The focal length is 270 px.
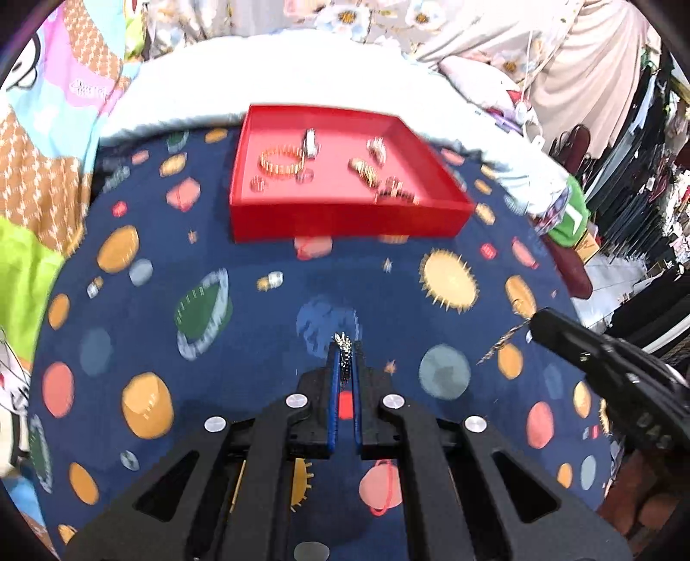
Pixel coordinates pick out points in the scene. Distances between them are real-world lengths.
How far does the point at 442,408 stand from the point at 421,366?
40mm

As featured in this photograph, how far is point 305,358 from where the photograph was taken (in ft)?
0.61

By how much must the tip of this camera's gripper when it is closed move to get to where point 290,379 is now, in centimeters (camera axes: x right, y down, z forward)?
(-3.8, 3.5, 4.5)

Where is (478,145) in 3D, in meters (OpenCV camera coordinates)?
(0.277, -0.281, 0.452)

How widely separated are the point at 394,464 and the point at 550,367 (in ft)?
0.70

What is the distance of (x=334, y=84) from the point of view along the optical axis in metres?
0.46

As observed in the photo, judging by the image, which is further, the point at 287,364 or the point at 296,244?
the point at 296,244

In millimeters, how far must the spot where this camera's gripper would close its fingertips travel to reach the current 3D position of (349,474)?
98

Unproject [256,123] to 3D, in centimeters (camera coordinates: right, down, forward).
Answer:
(-13.3, -23.4, 33.2)

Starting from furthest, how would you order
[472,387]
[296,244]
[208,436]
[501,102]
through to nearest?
[501,102] → [296,244] → [472,387] → [208,436]

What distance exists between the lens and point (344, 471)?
0.15 m

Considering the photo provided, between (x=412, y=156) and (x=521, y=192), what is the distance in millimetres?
364

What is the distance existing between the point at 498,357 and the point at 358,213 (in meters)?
0.19

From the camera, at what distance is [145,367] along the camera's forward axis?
5.86 inches

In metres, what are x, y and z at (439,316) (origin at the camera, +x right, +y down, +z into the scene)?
(0.086, 0.033, 0.230)

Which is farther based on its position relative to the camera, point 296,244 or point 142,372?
point 296,244

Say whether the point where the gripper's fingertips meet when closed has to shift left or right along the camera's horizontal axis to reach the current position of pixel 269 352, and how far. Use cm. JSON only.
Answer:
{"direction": "left", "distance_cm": 5.4}

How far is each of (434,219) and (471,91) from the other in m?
0.90

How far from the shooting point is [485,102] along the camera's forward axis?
28.72 inches

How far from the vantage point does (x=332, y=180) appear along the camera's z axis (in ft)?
1.01

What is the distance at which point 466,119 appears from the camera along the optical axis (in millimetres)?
561

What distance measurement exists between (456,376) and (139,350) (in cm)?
25.9

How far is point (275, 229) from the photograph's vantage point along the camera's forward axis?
0.734 feet

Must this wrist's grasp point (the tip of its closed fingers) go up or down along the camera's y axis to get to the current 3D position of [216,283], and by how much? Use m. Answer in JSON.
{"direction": "up", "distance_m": 0.032}

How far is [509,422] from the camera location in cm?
18.2

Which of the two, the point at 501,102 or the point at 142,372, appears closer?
the point at 142,372

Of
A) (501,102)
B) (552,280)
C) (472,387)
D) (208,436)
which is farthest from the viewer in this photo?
(501,102)
